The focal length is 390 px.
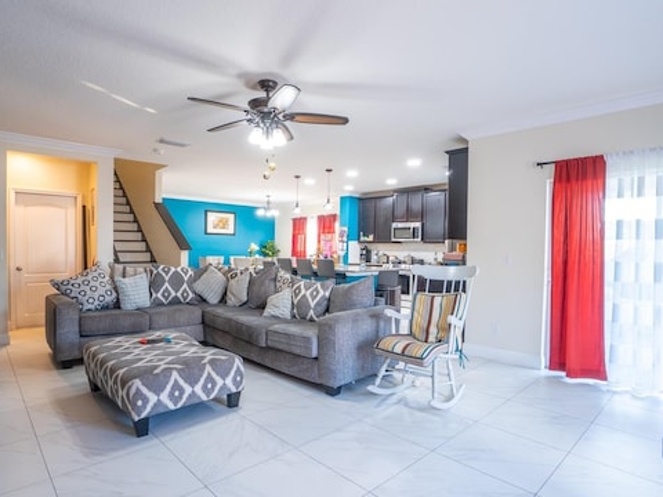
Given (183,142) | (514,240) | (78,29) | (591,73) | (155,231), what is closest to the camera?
(78,29)

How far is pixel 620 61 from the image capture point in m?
2.83

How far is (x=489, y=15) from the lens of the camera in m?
2.29

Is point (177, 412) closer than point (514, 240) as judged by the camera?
Yes

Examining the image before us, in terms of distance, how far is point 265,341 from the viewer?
3.50m

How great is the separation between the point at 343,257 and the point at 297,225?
8.63 feet

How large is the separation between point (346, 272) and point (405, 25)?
11.6 ft

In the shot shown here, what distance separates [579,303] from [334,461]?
9.13 feet

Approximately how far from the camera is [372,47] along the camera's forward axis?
2626 mm

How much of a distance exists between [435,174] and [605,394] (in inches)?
183

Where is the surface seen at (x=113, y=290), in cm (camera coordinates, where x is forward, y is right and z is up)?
(422, -239, -47)

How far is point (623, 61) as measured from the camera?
283cm

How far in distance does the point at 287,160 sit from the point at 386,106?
2579 millimetres

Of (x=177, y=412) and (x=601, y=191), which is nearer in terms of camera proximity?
(x=177, y=412)

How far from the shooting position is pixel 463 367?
12.3 ft

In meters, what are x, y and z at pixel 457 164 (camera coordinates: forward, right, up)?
(4.76, 1.51, 1.00)

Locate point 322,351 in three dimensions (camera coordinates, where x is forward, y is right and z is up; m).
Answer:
(3.08, -0.08, -0.82)

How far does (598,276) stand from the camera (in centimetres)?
352

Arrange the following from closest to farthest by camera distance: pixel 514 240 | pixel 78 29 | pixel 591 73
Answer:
pixel 78 29, pixel 591 73, pixel 514 240

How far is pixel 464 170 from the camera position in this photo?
467 cm

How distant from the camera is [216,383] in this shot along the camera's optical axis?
2.59m

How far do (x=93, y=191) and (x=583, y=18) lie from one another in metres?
5.93

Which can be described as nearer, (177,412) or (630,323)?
(177,412)
